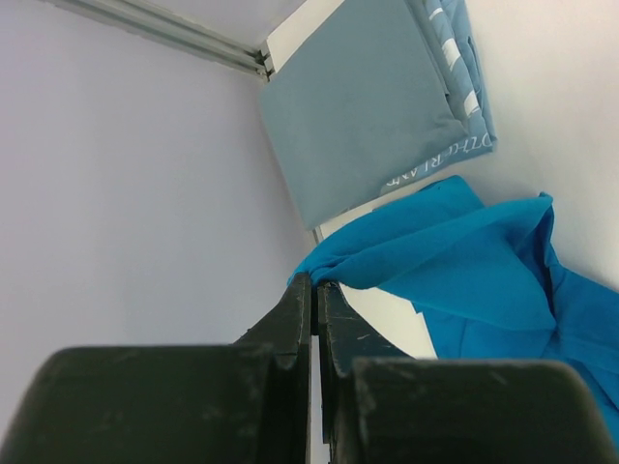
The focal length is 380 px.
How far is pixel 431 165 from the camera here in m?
0.42

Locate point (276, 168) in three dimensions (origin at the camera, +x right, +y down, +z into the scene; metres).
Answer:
(-0.063, -0.105, 0.618)

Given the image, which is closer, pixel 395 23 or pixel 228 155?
pixel 395 23

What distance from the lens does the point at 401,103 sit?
1.348ft

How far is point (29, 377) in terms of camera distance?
30.7 cm

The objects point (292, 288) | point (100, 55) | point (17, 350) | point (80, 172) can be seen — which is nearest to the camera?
point (292, 288)

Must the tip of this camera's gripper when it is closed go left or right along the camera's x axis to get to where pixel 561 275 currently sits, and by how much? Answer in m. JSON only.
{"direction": "right", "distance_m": 0.230}

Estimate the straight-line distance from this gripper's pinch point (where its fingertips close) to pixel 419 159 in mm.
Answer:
299

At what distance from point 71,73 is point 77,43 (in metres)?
0.05

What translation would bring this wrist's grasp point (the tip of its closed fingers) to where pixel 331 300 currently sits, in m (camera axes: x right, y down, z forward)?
(0.004, 0.000, -0.040)

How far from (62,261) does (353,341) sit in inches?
14.39

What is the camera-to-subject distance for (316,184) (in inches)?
19.52

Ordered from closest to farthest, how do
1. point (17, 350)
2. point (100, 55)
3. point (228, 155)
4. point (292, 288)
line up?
point (292, 288) → point (17, 350) → point (100, 55) → point (228, 155)

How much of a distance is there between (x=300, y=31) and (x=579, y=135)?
0.41 m

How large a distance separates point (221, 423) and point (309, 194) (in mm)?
481

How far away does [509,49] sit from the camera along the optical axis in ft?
1.26

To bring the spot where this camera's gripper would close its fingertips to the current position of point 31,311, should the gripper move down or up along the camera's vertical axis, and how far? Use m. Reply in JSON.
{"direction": "down", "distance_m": 0.049}

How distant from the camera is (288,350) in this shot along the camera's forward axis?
75 mm

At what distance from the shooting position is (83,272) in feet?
1.19

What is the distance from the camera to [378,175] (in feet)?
1.43

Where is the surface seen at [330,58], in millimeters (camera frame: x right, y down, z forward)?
(20, -219, 473)

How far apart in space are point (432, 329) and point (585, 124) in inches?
10.27

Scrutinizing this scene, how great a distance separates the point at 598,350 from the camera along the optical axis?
1.088ft

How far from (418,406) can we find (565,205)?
408 mm

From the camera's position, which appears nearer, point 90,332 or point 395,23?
point 90,332

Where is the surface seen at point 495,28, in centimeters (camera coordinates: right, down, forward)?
(19.1, -21.5, 39.3)

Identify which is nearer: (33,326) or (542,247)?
(33,326)
